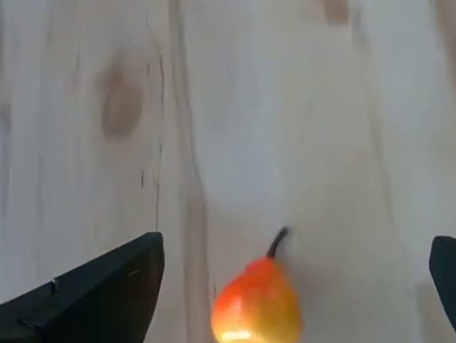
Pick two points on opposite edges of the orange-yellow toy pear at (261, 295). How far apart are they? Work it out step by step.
Physical span ~ 2.8 cm
Edge pixels: (213, 303), (294, 290)
Span in pixels = sqrt((294 - 213)**2 + (303 - 290)**2) = 82 px
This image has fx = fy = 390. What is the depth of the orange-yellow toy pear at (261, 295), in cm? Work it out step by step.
Depth = focal length * physical span / span in pixels = 390 * 2.8 / 82 = 13.3 cm
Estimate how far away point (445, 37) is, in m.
0.190
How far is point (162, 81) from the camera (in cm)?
17.4
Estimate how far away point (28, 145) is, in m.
0.163
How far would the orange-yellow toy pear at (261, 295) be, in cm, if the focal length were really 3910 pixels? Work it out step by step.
Depth = focal length * physical span / span in pixels = 3910 * 2.8 / 82 = 133.5 cm
